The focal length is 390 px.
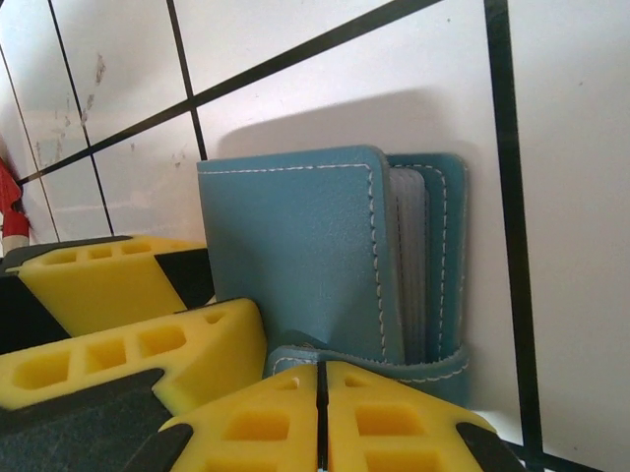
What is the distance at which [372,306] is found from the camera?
82mm

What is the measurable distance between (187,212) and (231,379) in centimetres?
8.1

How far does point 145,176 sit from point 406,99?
0.127m

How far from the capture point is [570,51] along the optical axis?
6.4cm

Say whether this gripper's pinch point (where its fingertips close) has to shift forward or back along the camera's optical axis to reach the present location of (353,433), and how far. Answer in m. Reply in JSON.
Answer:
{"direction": "back", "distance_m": 0.032}

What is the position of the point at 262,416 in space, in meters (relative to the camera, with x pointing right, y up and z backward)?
(-0.010, -0.032, -0.071)

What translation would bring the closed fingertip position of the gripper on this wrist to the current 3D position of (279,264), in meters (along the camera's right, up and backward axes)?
(-0.011, 0.028, -0.008)

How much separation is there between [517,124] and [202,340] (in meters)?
0.080

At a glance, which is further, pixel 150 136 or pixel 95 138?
pixel 95 138

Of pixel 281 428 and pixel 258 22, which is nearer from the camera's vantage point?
pixel 281 428

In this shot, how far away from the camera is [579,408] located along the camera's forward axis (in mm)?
77

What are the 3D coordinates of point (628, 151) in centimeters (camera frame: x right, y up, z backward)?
(5.1, 1.4, -6.2)

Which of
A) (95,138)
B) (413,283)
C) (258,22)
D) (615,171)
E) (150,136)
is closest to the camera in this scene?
(615,171)

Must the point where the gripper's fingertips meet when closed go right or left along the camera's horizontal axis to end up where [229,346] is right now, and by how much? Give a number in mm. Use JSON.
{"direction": "left", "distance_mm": 23}

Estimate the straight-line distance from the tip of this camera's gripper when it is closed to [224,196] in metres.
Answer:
0.057

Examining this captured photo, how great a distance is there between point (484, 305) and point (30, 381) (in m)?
0.098

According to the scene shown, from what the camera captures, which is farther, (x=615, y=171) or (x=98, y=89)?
(x=98, y=89)

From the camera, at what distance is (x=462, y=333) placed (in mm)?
89

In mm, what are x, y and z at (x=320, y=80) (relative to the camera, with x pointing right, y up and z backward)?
(1, 40, -97)

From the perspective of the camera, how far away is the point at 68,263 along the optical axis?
12.4 cm

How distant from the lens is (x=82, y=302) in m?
0.126

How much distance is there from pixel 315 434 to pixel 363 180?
0.046 meters

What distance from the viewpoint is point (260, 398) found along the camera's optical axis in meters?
0.072

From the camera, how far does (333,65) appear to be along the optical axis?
3.70 inches

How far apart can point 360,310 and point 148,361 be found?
4.7 centimetres

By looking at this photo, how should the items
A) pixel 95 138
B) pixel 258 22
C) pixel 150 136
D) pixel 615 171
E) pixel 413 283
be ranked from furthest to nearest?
1. pixel 95 138
2. pixel 150 136
3. pixel 258 22
4. pixel 413 283
5. pixel 615 171

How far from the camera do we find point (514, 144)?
0.073 meters
